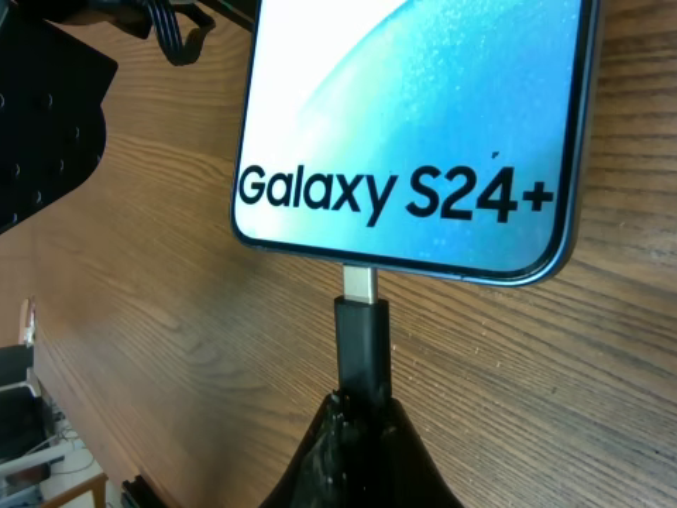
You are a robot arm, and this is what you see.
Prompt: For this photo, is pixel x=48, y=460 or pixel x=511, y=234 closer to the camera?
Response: pixel x=511, y=234

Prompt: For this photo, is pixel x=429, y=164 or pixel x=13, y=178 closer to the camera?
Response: pixel x=429, y=164

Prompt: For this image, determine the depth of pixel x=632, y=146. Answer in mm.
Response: 177

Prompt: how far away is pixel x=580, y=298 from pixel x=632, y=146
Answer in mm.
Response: 68

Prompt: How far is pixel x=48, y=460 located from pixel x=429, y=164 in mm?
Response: 3980

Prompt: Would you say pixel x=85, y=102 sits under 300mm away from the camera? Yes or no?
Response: yes

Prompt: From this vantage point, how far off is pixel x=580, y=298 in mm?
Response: 195

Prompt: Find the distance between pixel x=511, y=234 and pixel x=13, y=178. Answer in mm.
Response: 176

